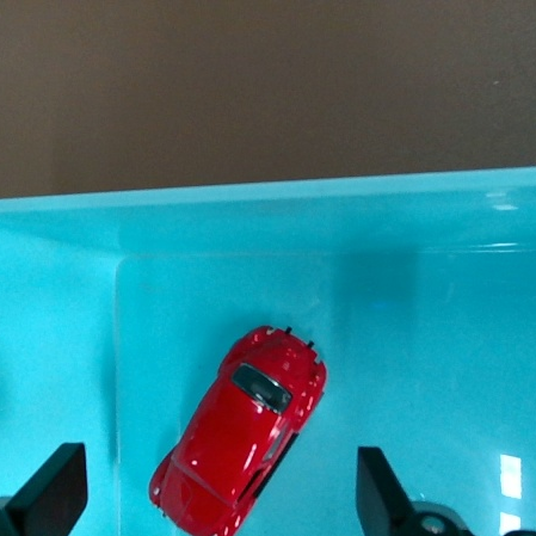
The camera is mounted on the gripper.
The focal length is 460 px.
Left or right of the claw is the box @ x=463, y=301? It's right for the box @ x=463, y=301.
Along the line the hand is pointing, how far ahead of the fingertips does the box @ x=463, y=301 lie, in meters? The box @ x=463, y=301 is 0.046 m ahead.
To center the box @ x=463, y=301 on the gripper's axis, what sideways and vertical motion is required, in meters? Move the gripper 0.104 m to the right and 0.049 m up.
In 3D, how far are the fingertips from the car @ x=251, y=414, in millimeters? About 26 mm straight-line.
